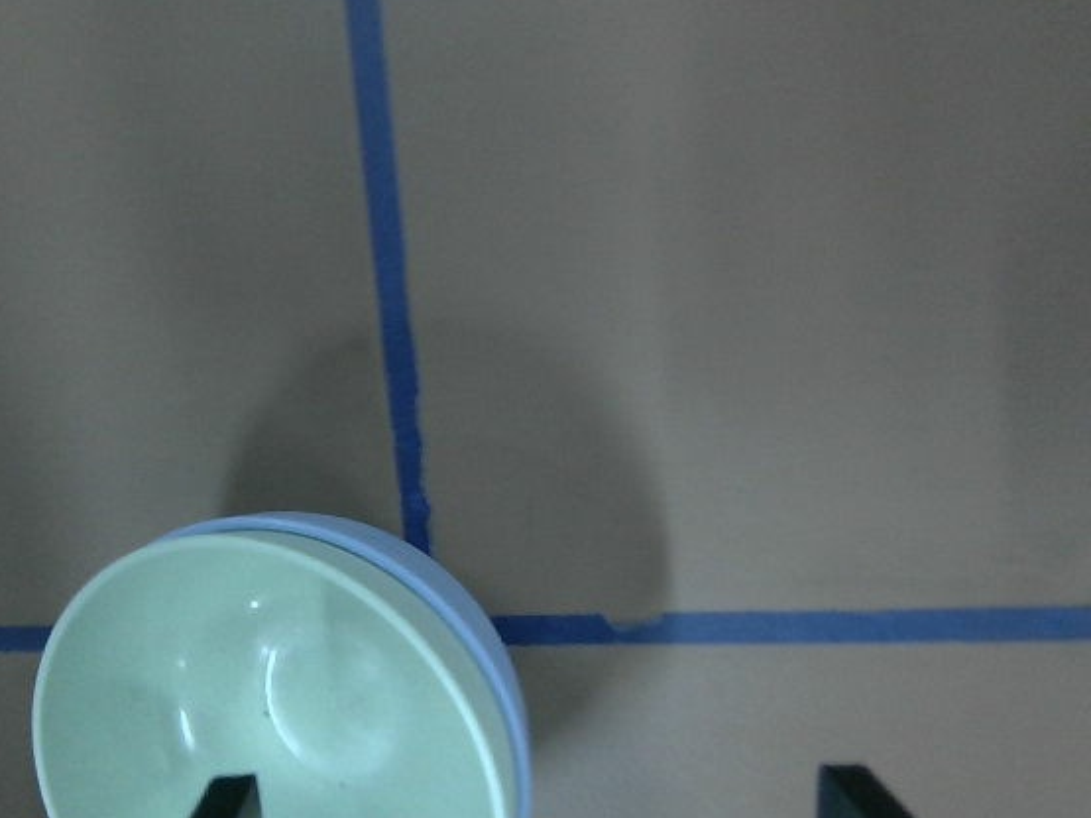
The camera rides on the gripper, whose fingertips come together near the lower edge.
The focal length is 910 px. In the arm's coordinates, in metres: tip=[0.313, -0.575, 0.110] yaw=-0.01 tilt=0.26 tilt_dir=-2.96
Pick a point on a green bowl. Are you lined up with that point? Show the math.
Green bowl: pixel (262, 653)
Where the gripper would land: (606, 602)
Offset right in the picture ≈ -0.104 m
Offset up in the picture ≈ -0.017 m
Picture right, in the arm's axes = (cos(yaw), sin(yaw)) = (cos(-0.01), sin(-0.01)) = (1.000, -0.010)
Picture up, in the arm's axes = (-sin(yaw), cos(yaw)) = (0.010, 1.000)
Move = offset right × picture right + offset up × picture up = -0.104 × (1.000, -0.010) + (-0.017) × (0.010, 1.000) = (-0.104, -0.016) m
Goal = tip + move = (0.313, -0.575) + (-0.104, -0.016) = (0.209, -0.591) m
Length of the move = √((-0.104)² + (-0.016)²) = 0.105 m
Lined up (within 0.02 m)? 0.105 ≥ 0.02, so no
